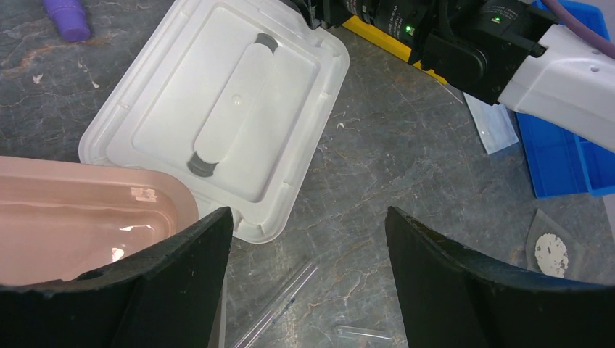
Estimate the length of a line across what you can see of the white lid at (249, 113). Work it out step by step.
True span ≈ 22.0 cm
Opposite edges: (135, 59), (316, 146)
Span in pixels = √((316 − 135)² + (146 − 59)²) = 201 px
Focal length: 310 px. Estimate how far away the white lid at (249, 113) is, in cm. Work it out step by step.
Distance = focal length × true span / span in pixels = 310 × 22.0 / 201 = 33.9 cm
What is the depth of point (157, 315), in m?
0.076
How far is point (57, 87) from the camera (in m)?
0.308
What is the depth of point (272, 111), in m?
0.387
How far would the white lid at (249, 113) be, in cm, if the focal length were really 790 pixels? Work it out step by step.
Distance = focal length × true span / span in pixels = 790 × 22.0 / 201 = 86.5 cm
